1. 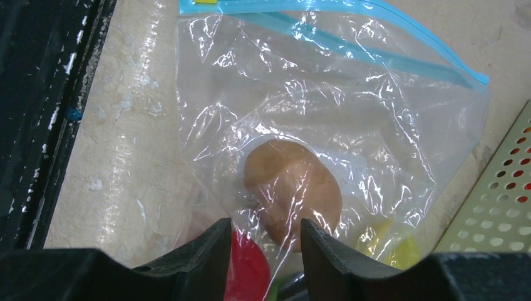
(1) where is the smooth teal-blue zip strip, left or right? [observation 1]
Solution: right
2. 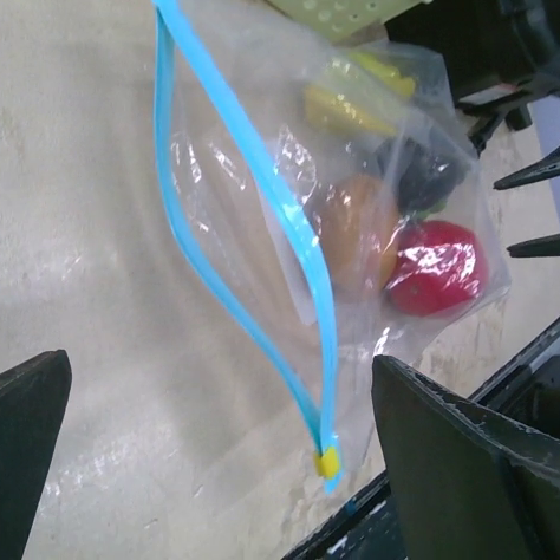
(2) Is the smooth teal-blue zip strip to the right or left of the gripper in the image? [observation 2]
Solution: left
